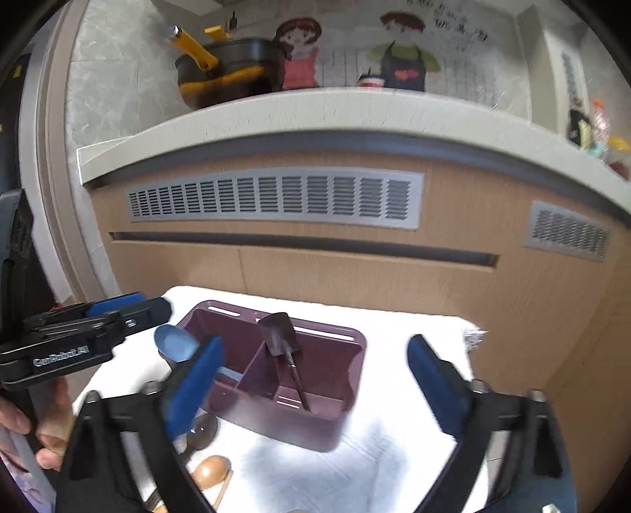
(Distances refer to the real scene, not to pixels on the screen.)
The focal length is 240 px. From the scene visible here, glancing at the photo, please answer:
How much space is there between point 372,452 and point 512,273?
1.151 ft

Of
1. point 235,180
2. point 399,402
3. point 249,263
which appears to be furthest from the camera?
point 249,263

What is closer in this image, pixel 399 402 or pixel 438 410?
pixel 438 410

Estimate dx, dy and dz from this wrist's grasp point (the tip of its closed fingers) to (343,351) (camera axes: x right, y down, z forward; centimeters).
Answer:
(2.6, 4.0, 8.3)

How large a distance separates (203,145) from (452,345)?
19.86 inches

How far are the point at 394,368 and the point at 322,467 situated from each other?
162 mm

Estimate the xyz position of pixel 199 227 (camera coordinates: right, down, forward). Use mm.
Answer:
(-211, -75, 407)

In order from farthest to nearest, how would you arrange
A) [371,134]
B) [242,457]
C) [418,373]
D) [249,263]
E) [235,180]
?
[249,263] > [235,180] > [371,134] > [242,457] > [418,373]

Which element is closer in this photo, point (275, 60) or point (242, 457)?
point (242, 457)

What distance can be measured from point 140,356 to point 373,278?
40.0 centimetres

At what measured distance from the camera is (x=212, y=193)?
14.52 inches

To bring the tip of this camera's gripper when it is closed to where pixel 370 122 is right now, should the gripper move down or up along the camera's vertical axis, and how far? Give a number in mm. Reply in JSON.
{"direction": "up", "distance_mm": 211}

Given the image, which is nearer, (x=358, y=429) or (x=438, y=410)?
(x=438, y=410)

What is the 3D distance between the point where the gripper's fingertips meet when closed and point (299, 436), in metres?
0.13

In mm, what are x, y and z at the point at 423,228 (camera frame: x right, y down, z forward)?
(157, -56, 321)

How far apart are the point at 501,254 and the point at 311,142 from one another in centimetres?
33.8

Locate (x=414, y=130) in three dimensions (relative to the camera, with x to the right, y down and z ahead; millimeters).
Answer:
(121, -166, 241)

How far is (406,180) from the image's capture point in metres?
0.30

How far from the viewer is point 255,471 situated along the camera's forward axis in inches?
6.95

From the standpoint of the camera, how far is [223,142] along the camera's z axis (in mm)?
323

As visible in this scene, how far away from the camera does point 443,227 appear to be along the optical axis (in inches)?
12.30

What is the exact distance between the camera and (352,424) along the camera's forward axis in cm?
22.8

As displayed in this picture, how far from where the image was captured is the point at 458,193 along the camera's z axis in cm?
28.4

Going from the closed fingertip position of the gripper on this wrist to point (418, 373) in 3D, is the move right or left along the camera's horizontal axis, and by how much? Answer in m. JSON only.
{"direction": "right", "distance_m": 0.045}

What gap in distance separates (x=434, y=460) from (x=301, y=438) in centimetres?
14.7

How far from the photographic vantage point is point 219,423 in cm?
22.4

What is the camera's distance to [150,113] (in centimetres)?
57.4
